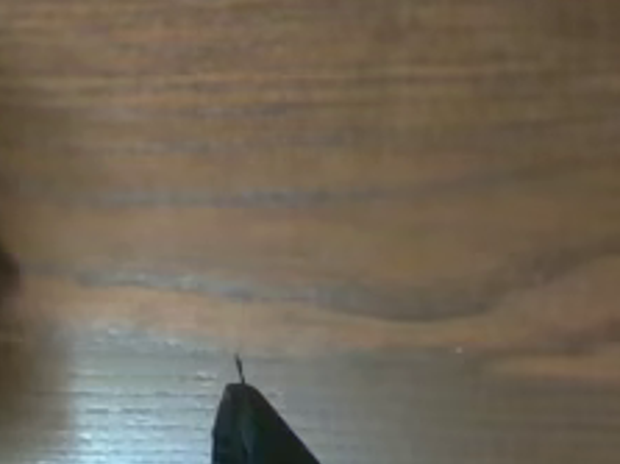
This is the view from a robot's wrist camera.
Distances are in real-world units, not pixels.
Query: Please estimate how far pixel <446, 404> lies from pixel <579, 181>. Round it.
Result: The distance is about 3 in.
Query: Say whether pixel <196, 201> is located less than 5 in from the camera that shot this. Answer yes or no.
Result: no
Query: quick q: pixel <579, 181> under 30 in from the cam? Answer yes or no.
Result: yes
